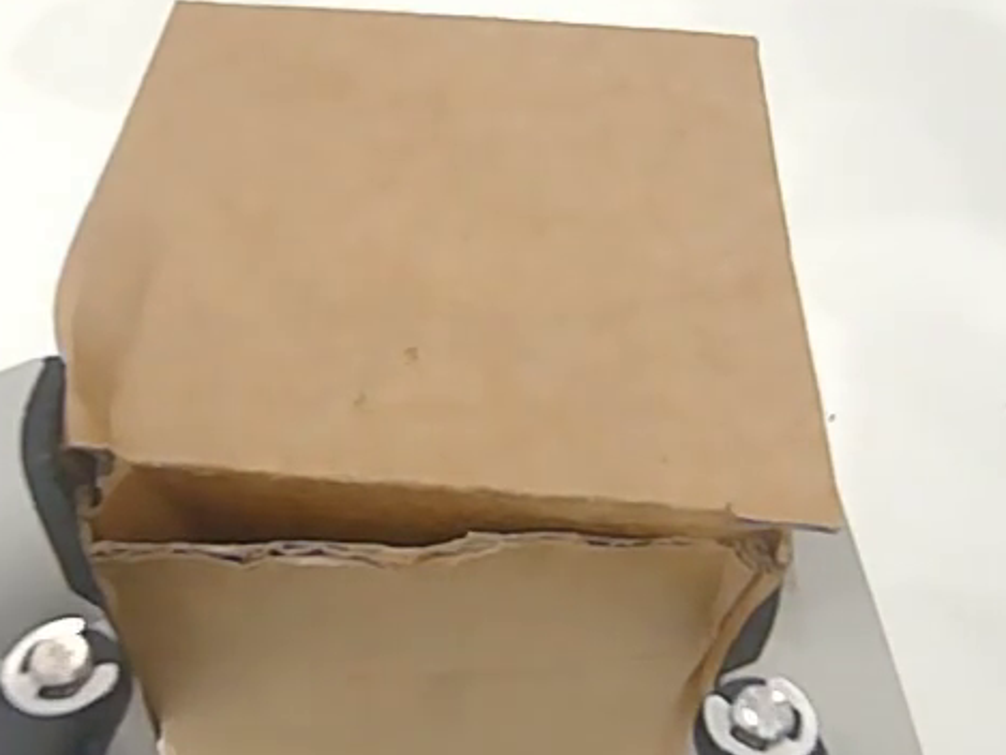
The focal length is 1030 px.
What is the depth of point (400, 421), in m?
0.10
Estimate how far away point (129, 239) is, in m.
0.12
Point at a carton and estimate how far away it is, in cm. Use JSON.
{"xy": [449, 243], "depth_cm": 11.7}
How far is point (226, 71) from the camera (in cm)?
13.4
